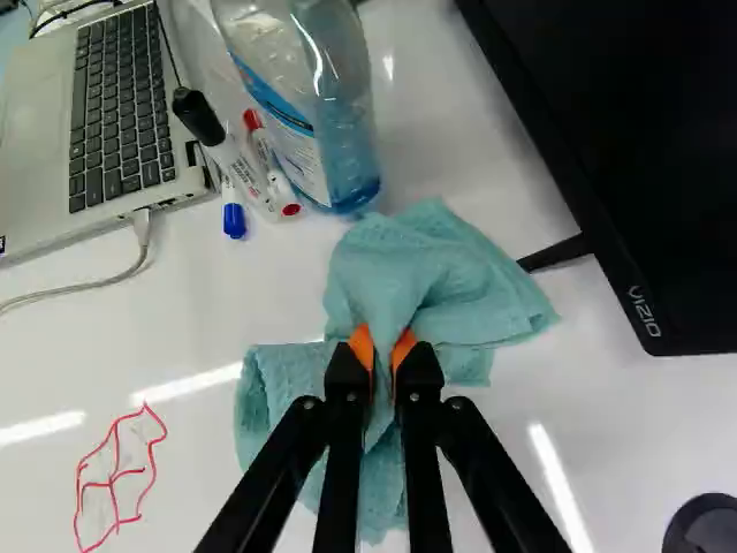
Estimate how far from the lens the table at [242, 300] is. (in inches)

approx. 9.1 inches

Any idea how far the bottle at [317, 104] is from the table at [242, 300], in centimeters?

approx. 16.0 centimeters

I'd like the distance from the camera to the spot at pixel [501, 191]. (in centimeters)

approx. 25.3 centimeters

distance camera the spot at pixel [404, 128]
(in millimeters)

approx. 276 millimeters

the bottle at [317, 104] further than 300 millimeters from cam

no

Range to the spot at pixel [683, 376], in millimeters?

approx. 205 millimeters

